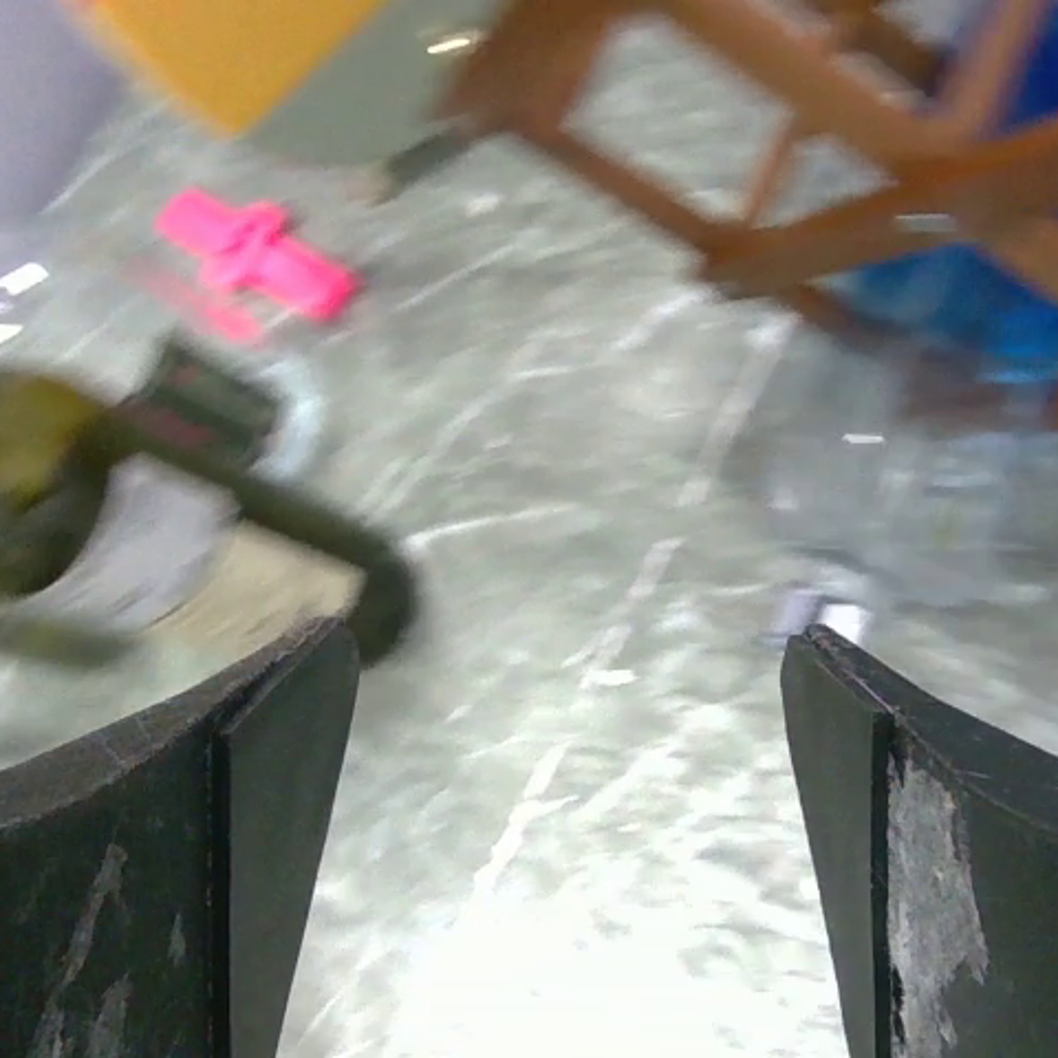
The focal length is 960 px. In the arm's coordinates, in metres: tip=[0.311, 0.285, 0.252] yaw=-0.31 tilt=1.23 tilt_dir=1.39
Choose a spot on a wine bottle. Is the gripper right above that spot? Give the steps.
Wine bottle: at (65, 505)
Spot straight below the gripper: (812, 768)
Gap right in the image ≈ -0.190 m
Gap up in the image ≈ 0.068 m
Image right, in the arm's axes = (cos(yaw), sin(yaw)) = (cos(-0.31), sin(-0.31)) = (0.952, -0.305)
Image up, in the arm's axes = (-sin(yaw), cos(yaw)) = (0.305, 0.952)
Move = gap right × image right + gap up × image up = -0.190 × (0.952, -0.305) + 0.068 × (0.305, 0.952) = (-0.160, 0.123) m
New position = tip + move = (0.311, 0.285) + (-0.160, 0.123) = (0.151, 0.408) m
Length of the move = √((-0.160)² + 0.123²) = 0.202 m
Lined up (within 0.02 m)? 0.202 ≥ 0.02, so no
